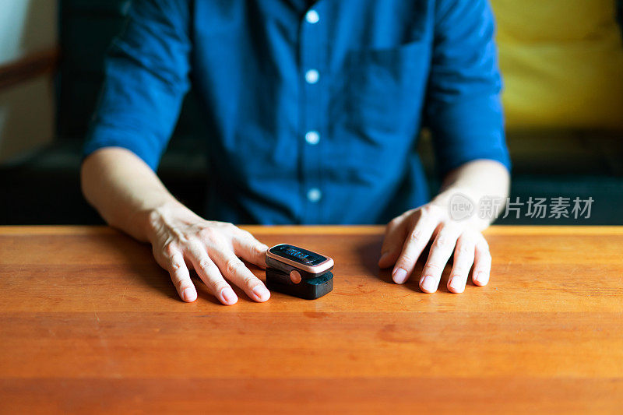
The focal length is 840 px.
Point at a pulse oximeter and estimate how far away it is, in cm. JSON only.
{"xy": [298, 272], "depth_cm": 63.7}
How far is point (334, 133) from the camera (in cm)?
88.7
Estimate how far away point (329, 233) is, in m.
0.766
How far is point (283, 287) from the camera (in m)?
0.648
